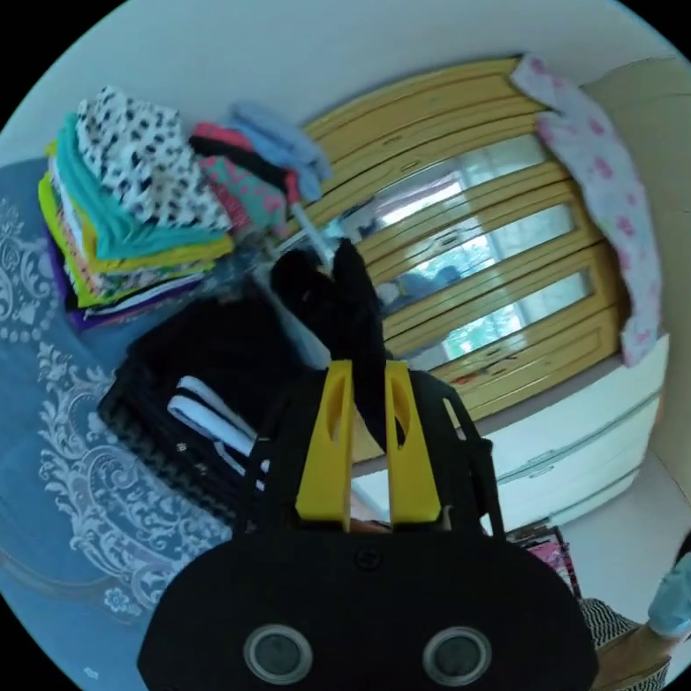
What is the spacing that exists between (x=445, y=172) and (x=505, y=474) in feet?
8.295

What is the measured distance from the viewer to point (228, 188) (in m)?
0.842

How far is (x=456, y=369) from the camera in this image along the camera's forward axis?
1.649 meters

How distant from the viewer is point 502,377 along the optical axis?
1608 millimetres

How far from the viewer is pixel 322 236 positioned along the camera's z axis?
1.367 m

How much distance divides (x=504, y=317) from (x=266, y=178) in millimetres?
1586

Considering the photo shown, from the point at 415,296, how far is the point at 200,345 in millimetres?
1364

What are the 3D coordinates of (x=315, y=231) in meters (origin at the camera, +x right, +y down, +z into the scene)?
(-0.174, -0.644, 1.329)

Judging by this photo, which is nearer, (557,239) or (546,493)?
(557,239)

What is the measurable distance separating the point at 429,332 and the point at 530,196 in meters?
1.128

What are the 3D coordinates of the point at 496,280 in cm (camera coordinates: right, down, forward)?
(94.1, -43.5, 137.3)

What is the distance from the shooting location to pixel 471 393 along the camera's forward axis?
1.706 meters

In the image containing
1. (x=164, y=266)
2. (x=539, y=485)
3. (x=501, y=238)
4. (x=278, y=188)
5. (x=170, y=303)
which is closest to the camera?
(x=164, y=266)

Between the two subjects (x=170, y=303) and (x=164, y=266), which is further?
(x=170, y=303)

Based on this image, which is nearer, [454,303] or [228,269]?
[228,269]

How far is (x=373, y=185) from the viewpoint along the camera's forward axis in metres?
1.242

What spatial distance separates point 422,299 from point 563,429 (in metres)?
1.730

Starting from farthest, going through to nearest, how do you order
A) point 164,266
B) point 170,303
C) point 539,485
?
point 539,485, point 170,303, point 164,266

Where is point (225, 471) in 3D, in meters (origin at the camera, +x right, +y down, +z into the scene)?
(-0.230, 0.227, 0.399)

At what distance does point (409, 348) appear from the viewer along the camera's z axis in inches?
65.31

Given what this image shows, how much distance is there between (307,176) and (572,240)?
166.5 cm

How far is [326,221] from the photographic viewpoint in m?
1.357

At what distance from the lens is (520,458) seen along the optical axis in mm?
1755
